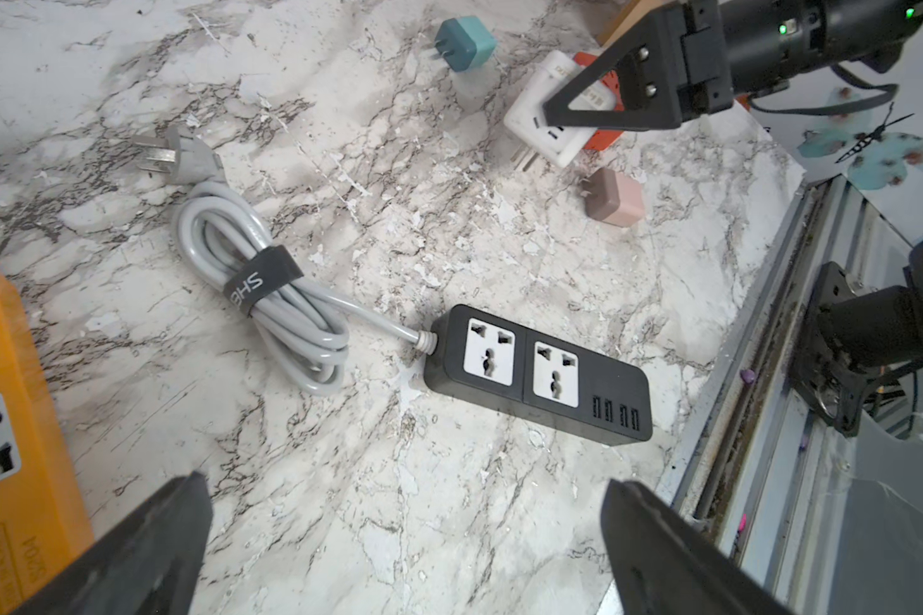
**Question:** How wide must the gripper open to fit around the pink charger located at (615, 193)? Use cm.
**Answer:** 5.0 cm.

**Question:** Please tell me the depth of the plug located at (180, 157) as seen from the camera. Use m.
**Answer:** 0.254 m.

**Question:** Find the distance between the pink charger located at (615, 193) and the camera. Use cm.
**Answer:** 38.2 cm.

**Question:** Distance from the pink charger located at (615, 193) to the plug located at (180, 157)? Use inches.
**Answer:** 13.7 in.

